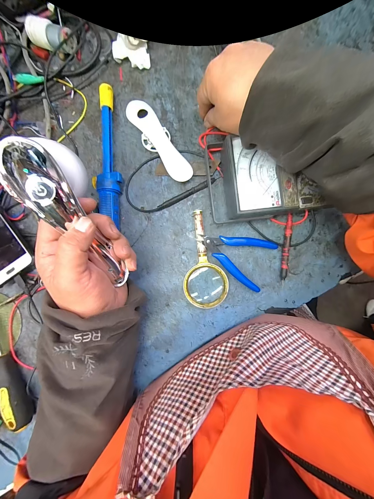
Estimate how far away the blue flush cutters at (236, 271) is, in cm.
30.6
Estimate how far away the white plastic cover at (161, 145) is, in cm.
31.2
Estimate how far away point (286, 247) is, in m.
0.302
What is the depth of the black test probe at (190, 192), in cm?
31.2
